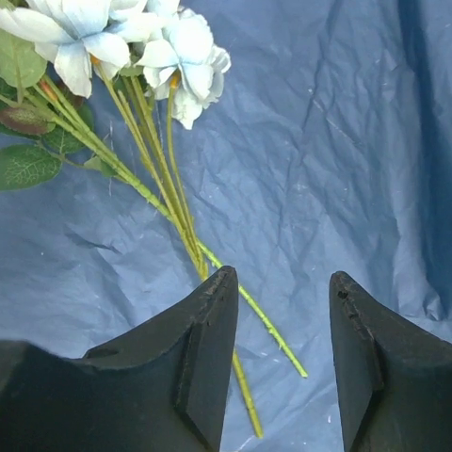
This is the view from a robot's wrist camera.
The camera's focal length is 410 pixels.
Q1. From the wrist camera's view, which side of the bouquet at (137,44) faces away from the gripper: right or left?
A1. left

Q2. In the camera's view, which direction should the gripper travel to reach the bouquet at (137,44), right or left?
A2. left

